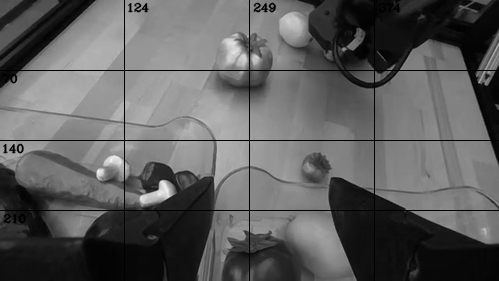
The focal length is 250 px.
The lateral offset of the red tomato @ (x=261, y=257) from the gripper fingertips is 0.1 inches to the left.
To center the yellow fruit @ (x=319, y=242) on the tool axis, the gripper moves 2.1 inches to the right and 4.4 inches down.
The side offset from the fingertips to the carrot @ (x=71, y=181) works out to 7.4 inches to the left.
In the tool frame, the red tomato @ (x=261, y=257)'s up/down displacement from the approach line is 4.0 inches down.
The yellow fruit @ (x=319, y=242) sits 9.3 inches from the camera.
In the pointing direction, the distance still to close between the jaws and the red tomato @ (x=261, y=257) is 2.4 inches.
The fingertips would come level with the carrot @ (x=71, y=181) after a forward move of 4.7 inches.
